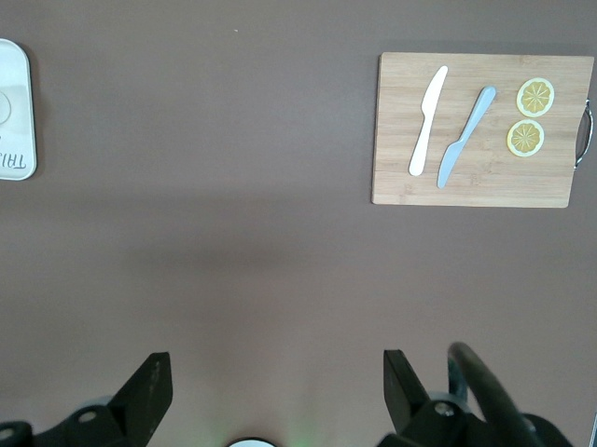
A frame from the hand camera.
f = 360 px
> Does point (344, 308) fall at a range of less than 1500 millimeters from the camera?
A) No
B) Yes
B) Yes
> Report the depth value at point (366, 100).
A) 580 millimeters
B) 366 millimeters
A) 580 millimeters
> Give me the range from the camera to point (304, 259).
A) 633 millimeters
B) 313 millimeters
A) 633 millimeters
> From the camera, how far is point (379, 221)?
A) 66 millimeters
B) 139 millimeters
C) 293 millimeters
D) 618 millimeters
D) 618 millimeters
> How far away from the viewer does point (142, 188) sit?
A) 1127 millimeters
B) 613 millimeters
B) 613 millimeters
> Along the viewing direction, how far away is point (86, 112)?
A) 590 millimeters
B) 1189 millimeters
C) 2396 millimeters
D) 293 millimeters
A) 590 millimeters
